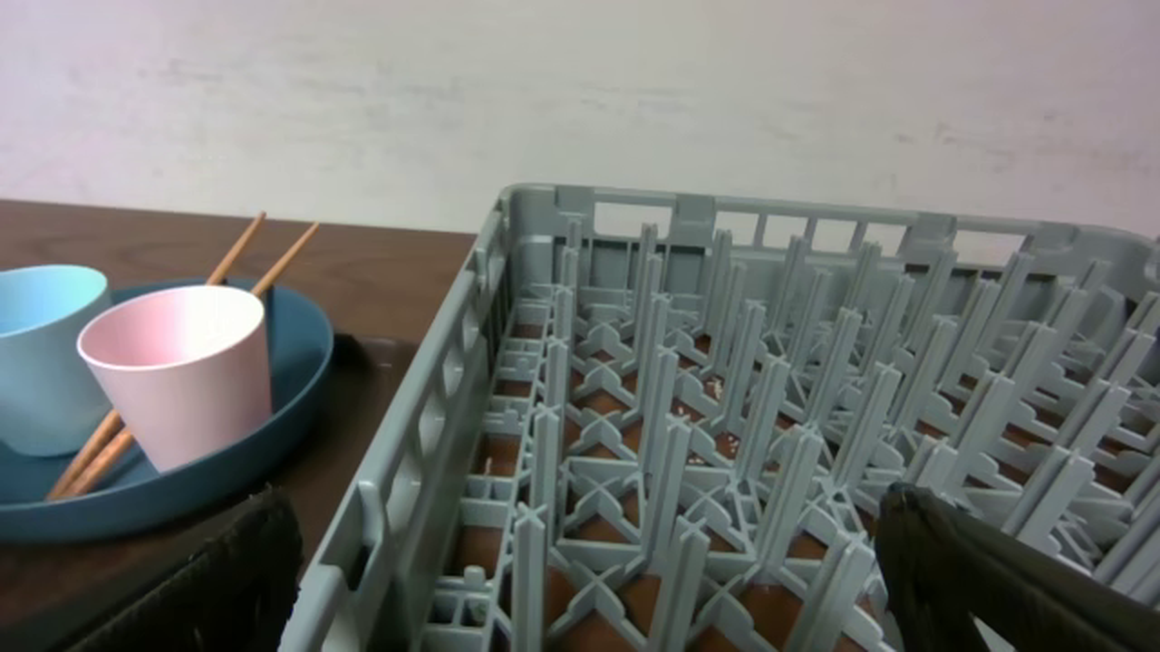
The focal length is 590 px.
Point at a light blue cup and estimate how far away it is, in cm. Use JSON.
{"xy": [55, 296], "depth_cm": 31.3}
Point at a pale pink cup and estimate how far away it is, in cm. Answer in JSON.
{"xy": [171, 346], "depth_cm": 30.2}
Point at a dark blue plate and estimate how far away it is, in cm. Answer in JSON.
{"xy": [138, 498], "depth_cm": 24.9}
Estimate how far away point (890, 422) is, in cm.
36.9
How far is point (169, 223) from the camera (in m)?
0.596
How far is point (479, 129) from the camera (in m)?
0.564
